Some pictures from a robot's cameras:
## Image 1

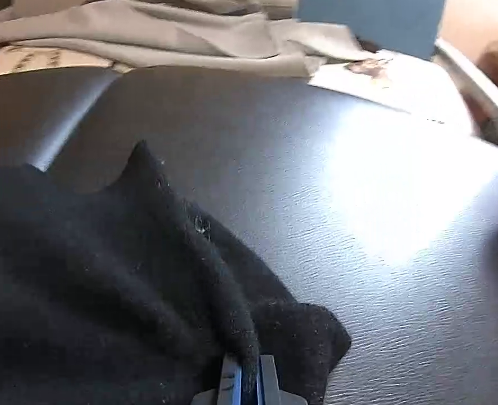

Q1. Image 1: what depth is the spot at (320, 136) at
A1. 26.2 cm

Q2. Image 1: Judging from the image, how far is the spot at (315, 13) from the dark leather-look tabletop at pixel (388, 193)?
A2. 66.6 cm

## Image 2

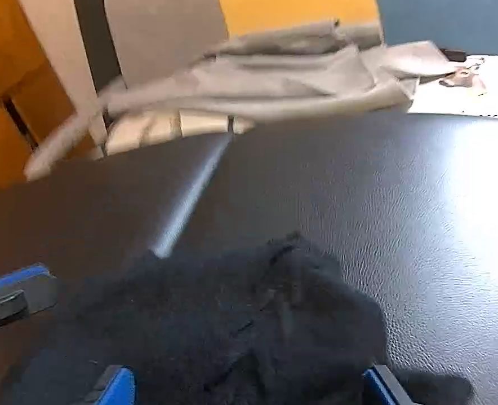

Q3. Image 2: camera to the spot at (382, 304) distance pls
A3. 18.6 cm

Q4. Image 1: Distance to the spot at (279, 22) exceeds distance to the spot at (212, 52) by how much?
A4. 11.0 cm

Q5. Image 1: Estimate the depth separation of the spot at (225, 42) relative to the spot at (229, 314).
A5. 43.7 cm

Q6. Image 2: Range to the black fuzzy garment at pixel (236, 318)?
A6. 13.3 cm

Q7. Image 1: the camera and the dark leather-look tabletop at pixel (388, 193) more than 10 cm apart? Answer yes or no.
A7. Yes

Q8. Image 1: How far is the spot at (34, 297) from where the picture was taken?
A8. 13.5 cm

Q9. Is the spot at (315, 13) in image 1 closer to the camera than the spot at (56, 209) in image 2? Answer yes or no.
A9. No

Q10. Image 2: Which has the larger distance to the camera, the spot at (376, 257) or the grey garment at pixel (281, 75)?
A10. The grey garment at pixel (281, 75)

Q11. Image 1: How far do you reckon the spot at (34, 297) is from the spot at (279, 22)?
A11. 69.7 cm

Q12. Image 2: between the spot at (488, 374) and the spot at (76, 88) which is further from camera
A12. The spot at (76, 88)

